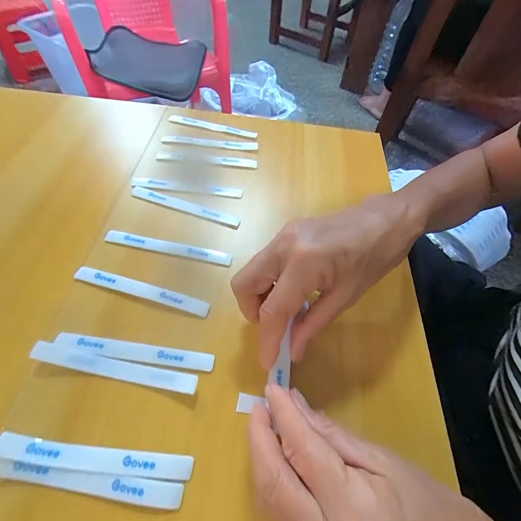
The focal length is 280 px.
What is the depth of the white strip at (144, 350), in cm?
21.4
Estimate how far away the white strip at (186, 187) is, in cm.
31.1
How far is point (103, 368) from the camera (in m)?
0.20
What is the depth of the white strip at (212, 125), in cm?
36.6
